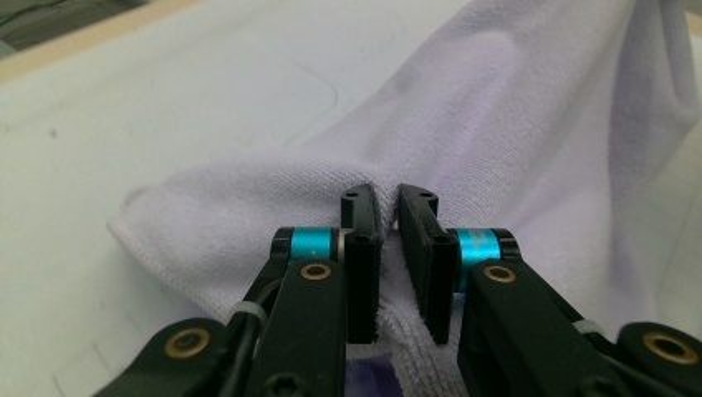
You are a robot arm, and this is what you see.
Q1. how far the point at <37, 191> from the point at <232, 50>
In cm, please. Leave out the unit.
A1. 20.8

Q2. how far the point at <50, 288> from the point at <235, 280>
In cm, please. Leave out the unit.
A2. 15.5

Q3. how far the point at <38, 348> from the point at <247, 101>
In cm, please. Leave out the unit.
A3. 21.7

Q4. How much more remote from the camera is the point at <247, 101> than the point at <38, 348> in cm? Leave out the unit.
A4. 12.4

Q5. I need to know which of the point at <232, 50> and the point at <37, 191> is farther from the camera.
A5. point at <232, 50>

